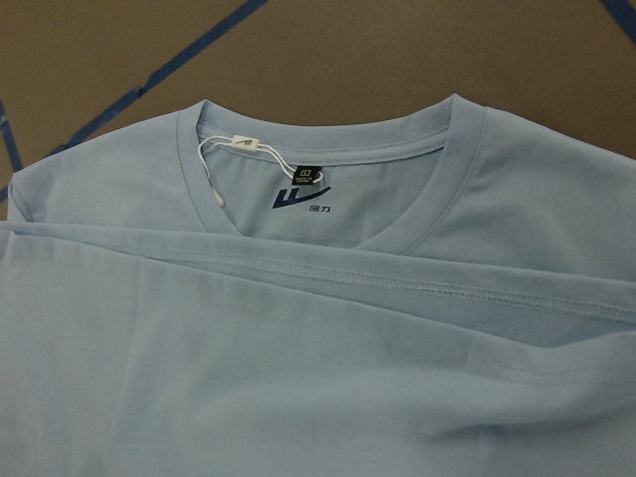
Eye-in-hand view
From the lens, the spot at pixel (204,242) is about 299mm away.
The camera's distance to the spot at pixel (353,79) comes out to 277mm.
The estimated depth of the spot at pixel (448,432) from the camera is 238mm.
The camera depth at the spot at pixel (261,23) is 301mm.
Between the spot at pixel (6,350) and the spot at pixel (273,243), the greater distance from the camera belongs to the spot at pixel (6,350).
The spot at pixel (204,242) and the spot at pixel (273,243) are 50mm apart.
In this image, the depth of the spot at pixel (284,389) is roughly 270mm.
